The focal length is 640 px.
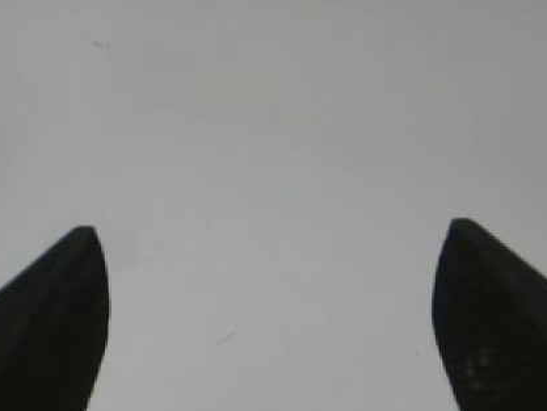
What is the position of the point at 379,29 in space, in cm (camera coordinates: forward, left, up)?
(45.3, -7.6, 12.6)

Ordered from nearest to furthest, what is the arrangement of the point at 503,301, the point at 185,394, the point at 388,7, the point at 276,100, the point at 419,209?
the point at 503,301
the point at 185,394
the point at 419,209
the point at 276,100
the point at 388,7

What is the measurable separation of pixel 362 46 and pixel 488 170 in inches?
4.91

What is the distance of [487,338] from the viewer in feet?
0.333

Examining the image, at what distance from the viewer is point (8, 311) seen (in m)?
0.089

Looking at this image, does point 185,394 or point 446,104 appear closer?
point 185,394

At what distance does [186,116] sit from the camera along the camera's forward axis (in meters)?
0.406

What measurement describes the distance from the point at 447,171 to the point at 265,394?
170mm

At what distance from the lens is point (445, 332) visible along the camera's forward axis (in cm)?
11.9

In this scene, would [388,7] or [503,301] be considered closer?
[503,301]

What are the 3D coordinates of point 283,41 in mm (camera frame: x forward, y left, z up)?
(444, -7, 115)

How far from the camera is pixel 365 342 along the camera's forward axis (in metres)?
0.332

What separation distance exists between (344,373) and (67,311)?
243 mm

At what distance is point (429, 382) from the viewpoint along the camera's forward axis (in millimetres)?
322

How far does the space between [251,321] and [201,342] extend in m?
0.027

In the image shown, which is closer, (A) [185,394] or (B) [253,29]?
(A) [185,394]

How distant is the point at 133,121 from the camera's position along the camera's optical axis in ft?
1.321

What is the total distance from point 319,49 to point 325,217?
0.136 m

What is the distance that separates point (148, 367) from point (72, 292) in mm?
234

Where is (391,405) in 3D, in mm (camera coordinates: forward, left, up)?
(316, -56, -94)

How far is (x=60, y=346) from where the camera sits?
0.097 metres

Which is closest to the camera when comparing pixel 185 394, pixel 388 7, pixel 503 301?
pixel 503 301

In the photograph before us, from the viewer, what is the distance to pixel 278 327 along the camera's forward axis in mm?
335
